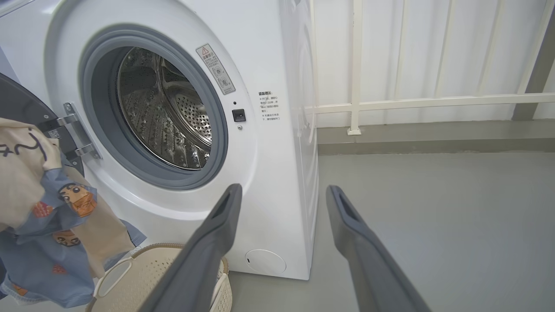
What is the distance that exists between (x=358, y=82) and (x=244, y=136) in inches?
33.48

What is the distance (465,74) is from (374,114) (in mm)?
434

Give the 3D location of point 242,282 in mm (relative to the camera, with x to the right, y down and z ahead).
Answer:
(-97, 360, 583)

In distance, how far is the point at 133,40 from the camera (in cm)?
35.2

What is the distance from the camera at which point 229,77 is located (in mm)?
350

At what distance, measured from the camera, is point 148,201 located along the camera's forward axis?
1.807ft

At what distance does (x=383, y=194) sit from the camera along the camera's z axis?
0.81 meters

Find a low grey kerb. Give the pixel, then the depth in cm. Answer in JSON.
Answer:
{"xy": [434, 141], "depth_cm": 97.2}

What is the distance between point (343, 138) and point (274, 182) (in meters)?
0.81

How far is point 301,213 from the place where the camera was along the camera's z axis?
435 millimetres

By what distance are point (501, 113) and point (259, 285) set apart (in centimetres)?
140.1

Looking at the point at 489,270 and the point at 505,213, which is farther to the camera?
the point at 505,213

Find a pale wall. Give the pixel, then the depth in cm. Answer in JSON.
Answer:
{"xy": [390, 52], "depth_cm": 97.1}

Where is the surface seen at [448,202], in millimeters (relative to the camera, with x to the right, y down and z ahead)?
(599, 169, 718)

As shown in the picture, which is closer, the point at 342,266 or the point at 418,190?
the point at 342,266

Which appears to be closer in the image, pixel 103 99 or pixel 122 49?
pixel 122 49

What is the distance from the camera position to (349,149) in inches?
42.88

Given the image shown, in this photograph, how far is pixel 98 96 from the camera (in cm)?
45.5

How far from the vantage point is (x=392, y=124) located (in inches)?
46.55
